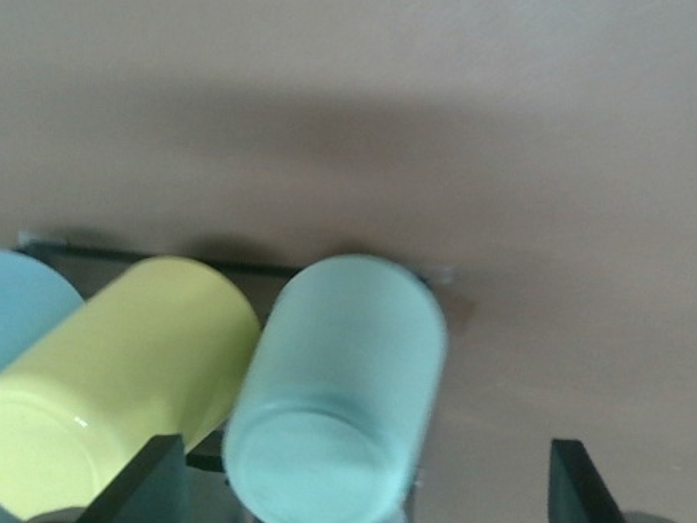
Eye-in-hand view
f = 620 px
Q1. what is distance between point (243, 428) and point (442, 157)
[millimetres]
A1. 176 millimetres

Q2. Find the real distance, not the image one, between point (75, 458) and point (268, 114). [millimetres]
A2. 185 millimetres

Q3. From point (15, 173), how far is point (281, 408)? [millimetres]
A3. 240 millimetres

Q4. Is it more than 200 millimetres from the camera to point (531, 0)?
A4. Yes

